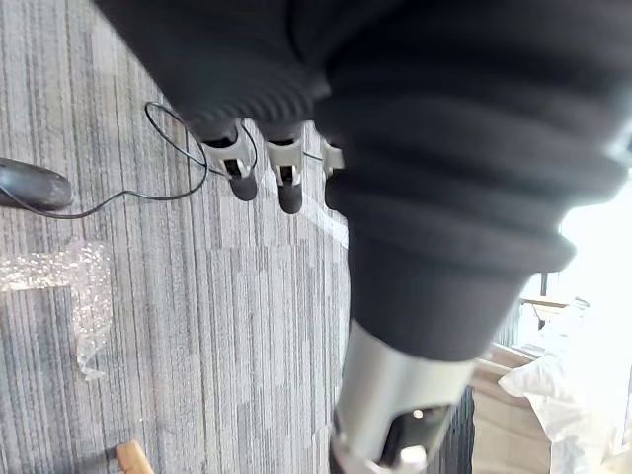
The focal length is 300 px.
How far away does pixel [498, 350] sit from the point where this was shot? Pixel [498, 350] has a depth from the camera of 115.2 cm.
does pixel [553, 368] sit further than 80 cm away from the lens yes
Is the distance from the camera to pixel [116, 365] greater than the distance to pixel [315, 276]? no
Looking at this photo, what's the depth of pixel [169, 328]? Looking through the camera, pixel [169, 328] is about 59.4 cm away.
